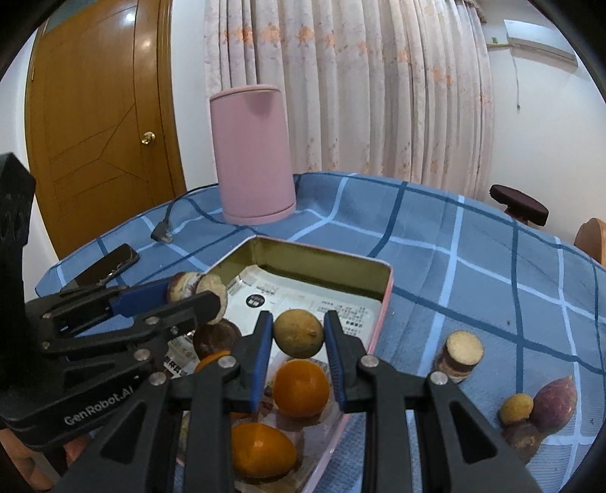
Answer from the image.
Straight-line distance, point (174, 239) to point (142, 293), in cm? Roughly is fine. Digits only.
25
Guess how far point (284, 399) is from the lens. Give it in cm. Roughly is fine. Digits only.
12
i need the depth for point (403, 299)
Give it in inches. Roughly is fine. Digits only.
8
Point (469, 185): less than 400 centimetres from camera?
Yes.
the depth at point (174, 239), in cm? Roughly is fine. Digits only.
35
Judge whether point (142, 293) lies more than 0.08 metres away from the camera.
Yes.
